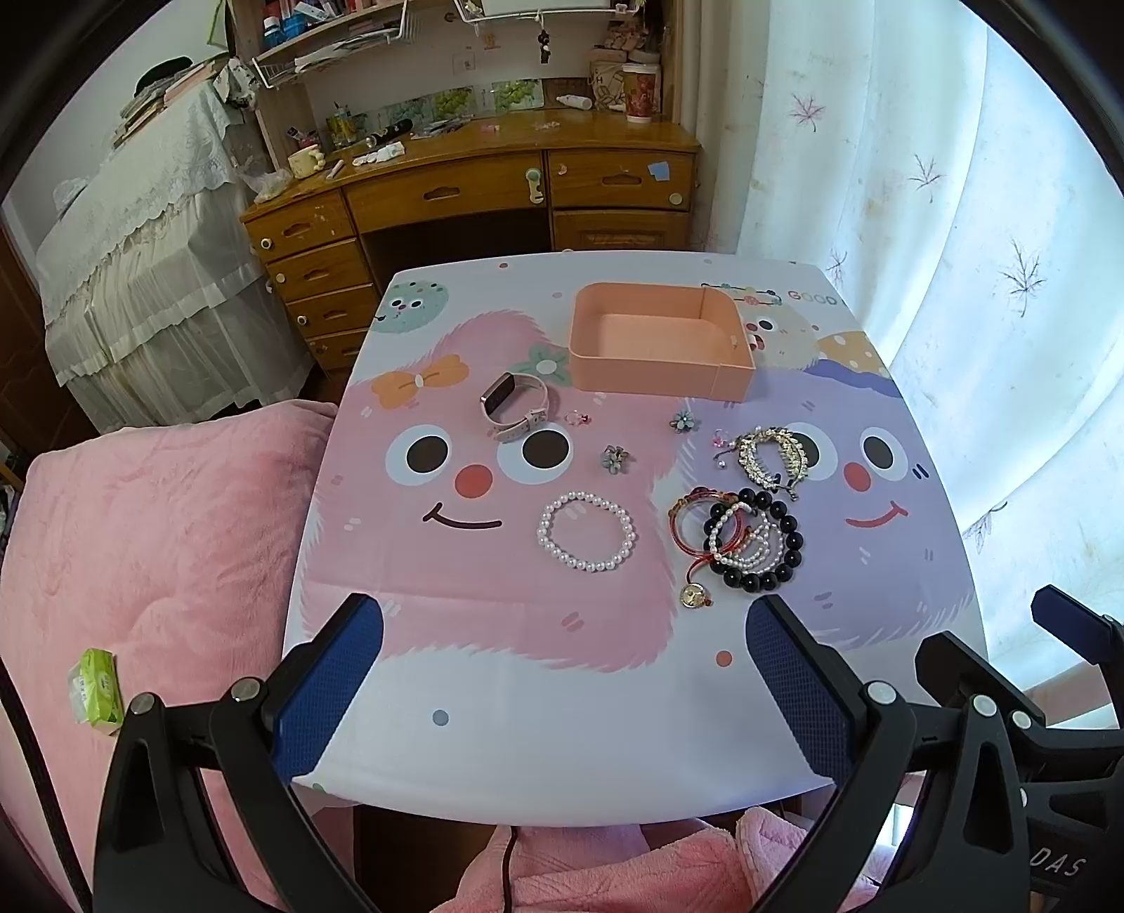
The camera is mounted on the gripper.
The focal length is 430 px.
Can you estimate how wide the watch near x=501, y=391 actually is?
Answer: 6.8 cm
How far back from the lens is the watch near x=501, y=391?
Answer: 41.0 cm
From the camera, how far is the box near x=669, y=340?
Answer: 45.4 cm
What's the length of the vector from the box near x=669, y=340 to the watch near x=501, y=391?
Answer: 19.5 cm
